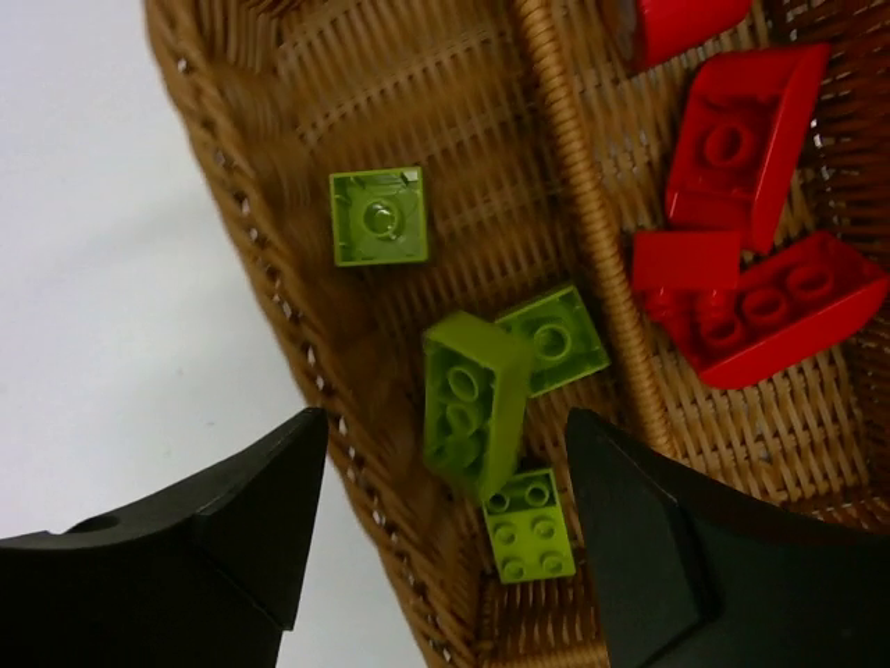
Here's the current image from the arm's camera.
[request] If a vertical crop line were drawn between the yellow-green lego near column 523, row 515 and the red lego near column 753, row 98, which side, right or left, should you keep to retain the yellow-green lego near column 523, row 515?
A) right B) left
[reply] B)
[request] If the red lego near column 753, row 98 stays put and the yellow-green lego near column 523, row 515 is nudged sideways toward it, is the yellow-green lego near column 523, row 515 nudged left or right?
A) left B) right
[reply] B)
